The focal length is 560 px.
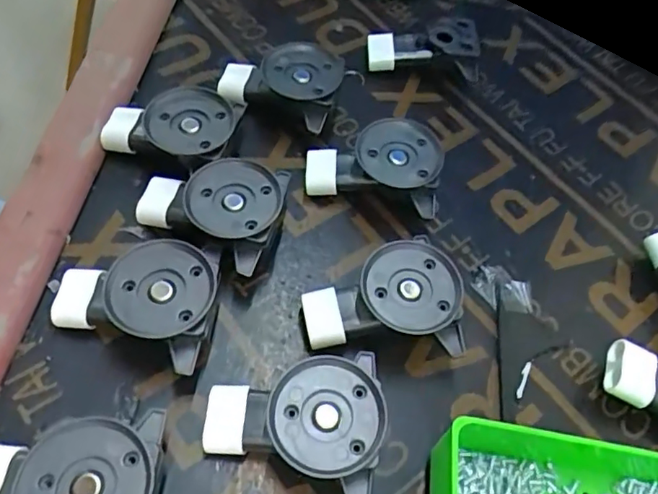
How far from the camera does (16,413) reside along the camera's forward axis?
21.7 cm

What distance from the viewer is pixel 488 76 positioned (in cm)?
35.1

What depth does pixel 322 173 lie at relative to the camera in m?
0.278

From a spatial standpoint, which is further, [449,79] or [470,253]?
[449,79]

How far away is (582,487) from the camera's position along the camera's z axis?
21.7 centimetres

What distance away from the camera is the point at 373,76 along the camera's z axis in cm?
35.9

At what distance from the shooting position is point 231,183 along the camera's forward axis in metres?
0.254

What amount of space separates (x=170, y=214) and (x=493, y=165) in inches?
7.13

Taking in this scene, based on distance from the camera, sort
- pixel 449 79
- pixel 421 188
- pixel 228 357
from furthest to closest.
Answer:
pixel 449 79 → pixel 421 188 → pixel 228 357

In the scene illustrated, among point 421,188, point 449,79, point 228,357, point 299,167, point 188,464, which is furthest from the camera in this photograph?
point 449,79

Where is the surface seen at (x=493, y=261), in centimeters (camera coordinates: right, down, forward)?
(8.4, 0.7, 28.5)

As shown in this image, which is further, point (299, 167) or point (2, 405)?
point (299, 167)

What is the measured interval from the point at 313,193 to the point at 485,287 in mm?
97

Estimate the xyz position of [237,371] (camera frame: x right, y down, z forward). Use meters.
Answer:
(-0.038, 0.052, 0.236)

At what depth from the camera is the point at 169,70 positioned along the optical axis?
32.8cm

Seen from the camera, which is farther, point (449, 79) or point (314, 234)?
point (449, 79)

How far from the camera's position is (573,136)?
1.130ft

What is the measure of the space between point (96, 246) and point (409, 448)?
0.541 feet

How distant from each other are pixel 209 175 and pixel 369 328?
10.0 centimetres

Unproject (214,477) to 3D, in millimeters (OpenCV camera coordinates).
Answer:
(-44, 87, 214)

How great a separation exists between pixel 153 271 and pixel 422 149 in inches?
5.60

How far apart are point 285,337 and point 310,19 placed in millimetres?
252

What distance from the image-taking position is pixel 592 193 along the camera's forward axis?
0.322 meters
